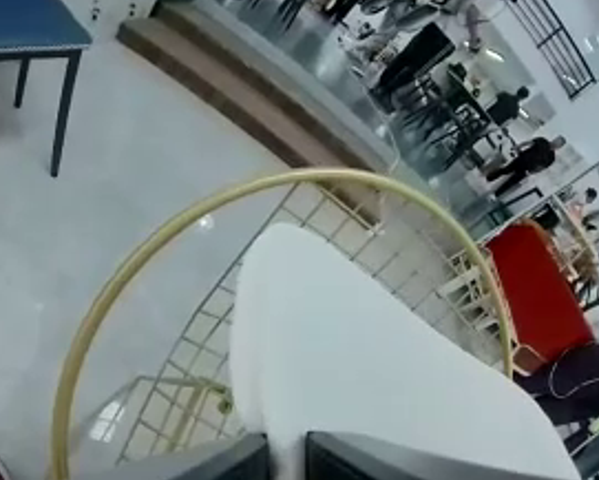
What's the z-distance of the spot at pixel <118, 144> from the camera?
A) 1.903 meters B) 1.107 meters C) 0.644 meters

B

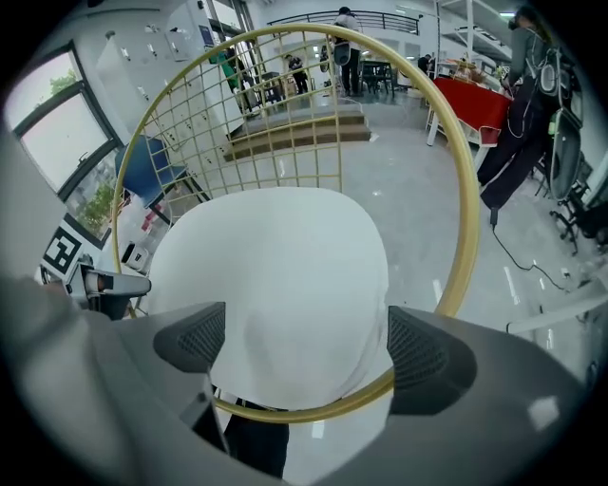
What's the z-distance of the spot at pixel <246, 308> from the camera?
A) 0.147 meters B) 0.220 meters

A

